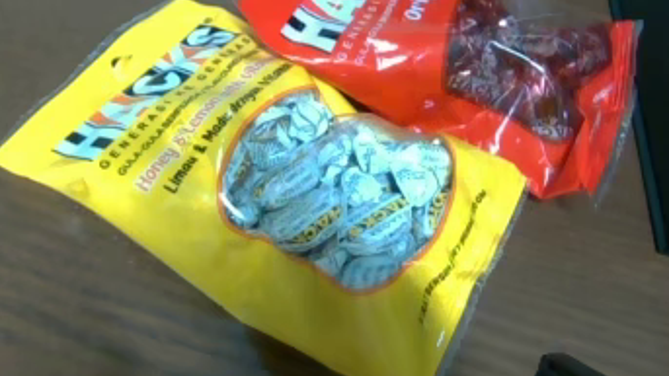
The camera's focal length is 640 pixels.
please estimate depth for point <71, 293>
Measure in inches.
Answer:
7.6in
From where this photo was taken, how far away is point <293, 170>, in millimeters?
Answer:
192mm
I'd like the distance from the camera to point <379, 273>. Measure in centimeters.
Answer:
19.0cm
